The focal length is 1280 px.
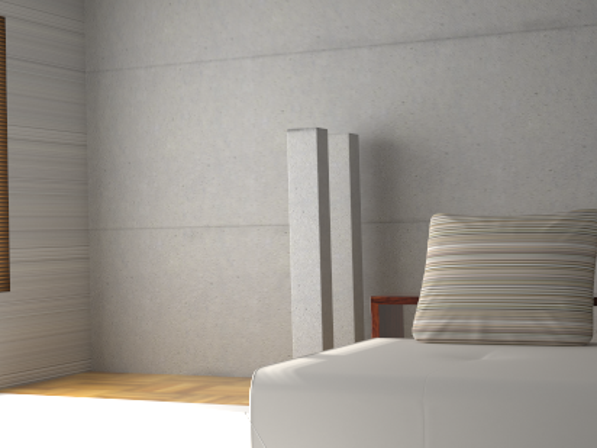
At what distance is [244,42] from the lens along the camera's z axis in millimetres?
9297

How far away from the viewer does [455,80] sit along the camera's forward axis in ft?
28.7

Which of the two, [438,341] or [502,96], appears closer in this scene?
[438,341]

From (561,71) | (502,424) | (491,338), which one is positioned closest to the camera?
(502,424)

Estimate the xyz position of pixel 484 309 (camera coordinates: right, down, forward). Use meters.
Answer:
(0.82, 0.38, 5.90)

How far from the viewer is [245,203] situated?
9.30 m

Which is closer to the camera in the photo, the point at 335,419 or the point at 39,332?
the point at 335,419

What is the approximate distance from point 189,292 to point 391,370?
4733mm

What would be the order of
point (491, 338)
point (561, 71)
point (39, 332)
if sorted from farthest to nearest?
1. point (39, 332)
2. point (561, 71)
3. point (491, 338)

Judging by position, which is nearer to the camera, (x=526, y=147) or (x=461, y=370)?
(x=461, y=370)

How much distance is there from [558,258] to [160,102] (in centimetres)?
436

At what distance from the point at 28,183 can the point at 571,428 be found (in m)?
5.42

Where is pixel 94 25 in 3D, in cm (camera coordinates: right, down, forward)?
(-157, -154, 976)

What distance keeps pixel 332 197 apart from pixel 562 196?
1.47 metres

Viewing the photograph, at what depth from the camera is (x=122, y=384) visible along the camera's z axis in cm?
889

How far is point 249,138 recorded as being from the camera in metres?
9.28

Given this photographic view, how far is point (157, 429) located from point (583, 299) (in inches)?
92.9

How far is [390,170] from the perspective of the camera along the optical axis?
8901 mm

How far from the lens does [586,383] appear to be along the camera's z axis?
4.52 metres

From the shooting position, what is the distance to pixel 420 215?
883cm

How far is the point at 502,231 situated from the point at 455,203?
2.65 m

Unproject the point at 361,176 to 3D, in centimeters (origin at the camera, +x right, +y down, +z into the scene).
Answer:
(43, -33, 898)

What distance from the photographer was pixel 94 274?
9.77 meters
